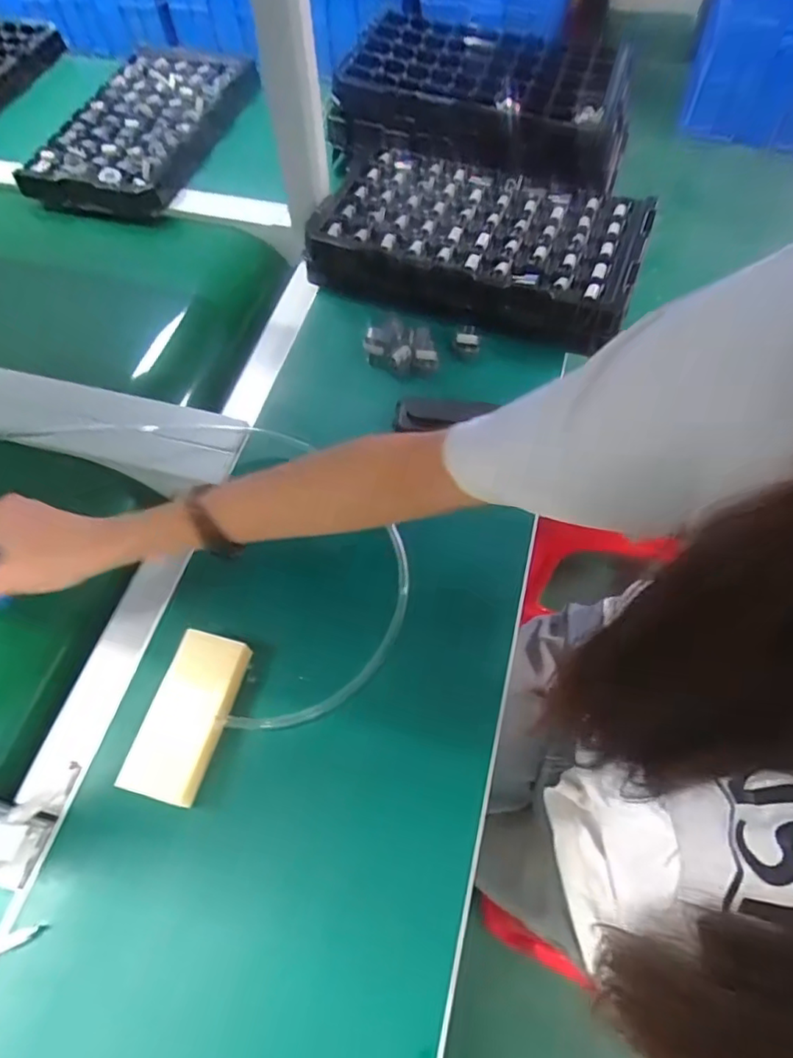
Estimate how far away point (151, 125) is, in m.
0.816
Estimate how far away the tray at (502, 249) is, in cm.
68.2
